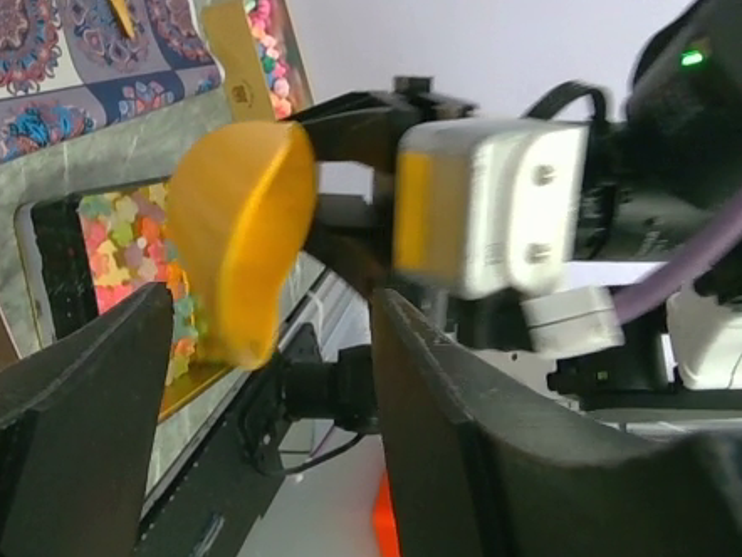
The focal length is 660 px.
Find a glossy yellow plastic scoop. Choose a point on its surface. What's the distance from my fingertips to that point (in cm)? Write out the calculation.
Where the fingertips would meet: pixel (270, 300), depth ~ 14.9 cm
Glossy yellow plastic scoop: pixel (244, 183), depth ~ 19.6 cm
Forward = object depth - fingertip depth = 19.6 - 14.9 = 4.7 cm
Right of the fingertips ~ -1.0 cm
Down from the fingertips ~ -2.9 cm
Straight-line distance = sqrt(forward**2 + right**2 + down**2) = sqrt(4.7**2 + (-1.0)**2 + (-2.9)**2) = 5.6 cm
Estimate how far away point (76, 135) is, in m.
0.473
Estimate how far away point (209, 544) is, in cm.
58.2
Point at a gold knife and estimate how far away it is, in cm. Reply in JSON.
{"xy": [118, 0], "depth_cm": 54.8}
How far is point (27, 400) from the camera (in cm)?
8.2
